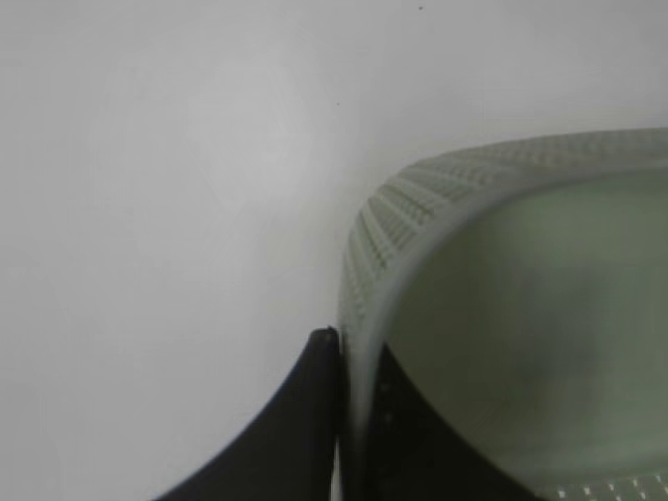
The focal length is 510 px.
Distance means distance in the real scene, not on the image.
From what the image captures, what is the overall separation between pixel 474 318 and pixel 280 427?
12.5 cm

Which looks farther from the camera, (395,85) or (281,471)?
(395,85)

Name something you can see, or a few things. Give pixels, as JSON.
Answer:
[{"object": "perforated wall", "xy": [365, 271]}]

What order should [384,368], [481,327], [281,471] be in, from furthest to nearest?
[481,327] → [384,368] → [281,471]

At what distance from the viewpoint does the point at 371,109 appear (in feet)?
0.849

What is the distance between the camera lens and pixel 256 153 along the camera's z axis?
259mm

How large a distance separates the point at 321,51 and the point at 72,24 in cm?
11.6

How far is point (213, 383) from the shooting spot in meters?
0.281

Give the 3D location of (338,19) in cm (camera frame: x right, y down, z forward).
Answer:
(0.2, -10.4, 25.0)

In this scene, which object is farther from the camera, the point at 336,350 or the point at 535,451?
the point at 535,451

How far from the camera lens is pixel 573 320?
0.622 ft

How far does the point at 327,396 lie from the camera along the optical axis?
89 millimetres

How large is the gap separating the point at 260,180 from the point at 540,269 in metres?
0.141

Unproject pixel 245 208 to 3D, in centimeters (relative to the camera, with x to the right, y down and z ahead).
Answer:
(-4.5, -1.3, 26.4)

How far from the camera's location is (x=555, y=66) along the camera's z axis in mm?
261

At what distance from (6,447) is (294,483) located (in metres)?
0.287

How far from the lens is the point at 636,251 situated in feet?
0.609

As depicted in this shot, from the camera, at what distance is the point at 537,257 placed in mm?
186
